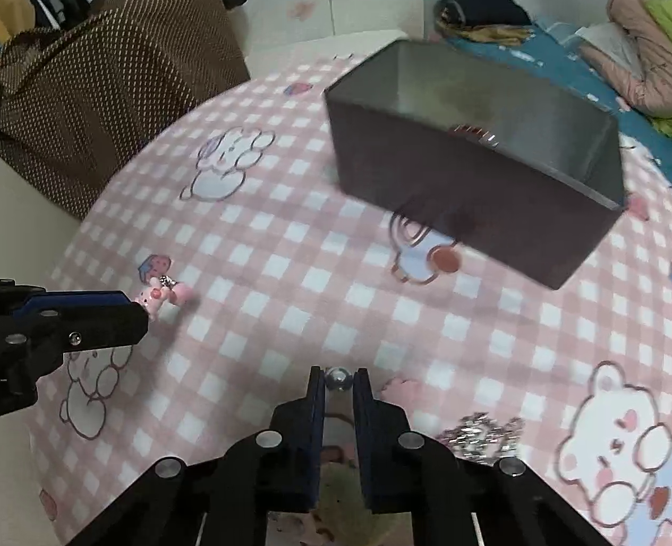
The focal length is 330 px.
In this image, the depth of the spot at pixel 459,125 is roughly 8.0 in.
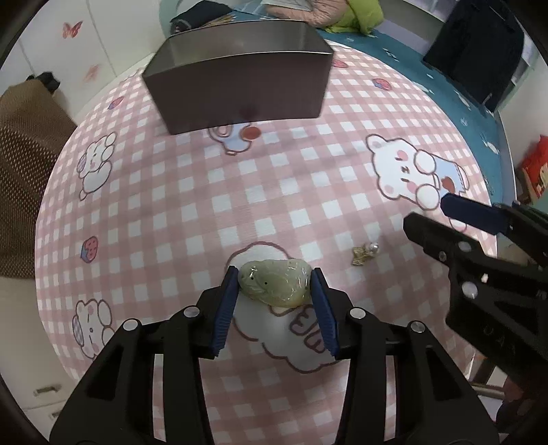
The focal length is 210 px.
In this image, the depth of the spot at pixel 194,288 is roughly 4.8 in.
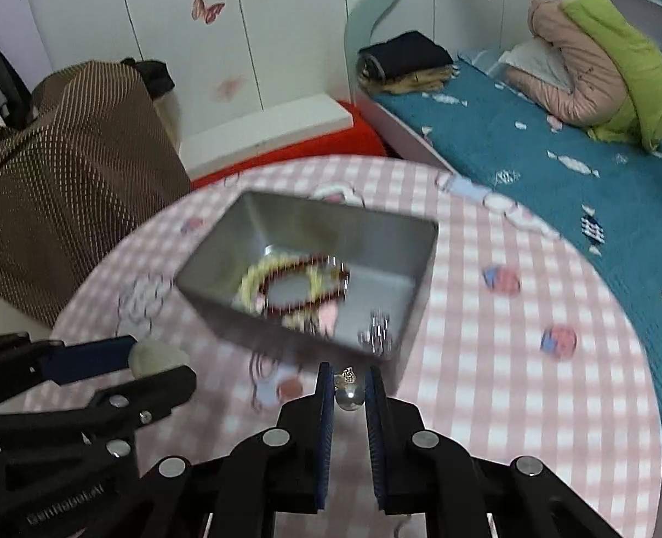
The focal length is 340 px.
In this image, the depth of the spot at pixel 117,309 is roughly 11.1 in.
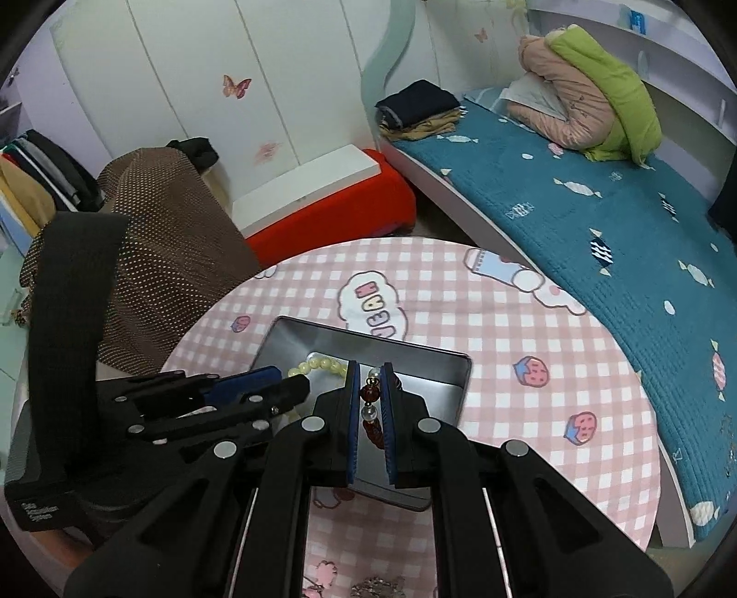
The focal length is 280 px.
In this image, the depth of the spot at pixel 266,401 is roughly 4.9 in.
